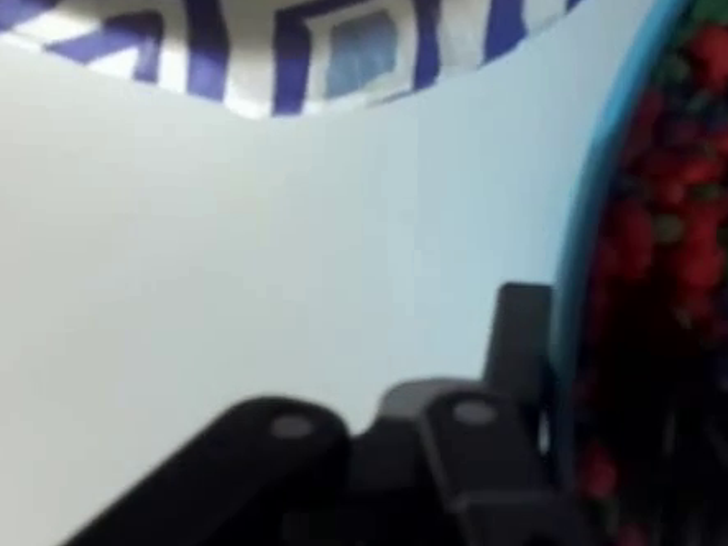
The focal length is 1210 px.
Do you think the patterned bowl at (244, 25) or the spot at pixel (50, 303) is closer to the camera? Pretty sure it's the patterned bowl at (244, 25).
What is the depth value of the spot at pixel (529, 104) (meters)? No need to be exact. Somewhere near 0.21m.
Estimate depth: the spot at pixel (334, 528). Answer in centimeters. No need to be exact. Depth: 11cm.
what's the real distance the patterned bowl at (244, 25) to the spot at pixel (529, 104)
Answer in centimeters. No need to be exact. Close to 7cm.
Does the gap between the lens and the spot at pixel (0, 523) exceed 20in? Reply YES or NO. NO.
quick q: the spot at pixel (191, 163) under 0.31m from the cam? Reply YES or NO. YES.
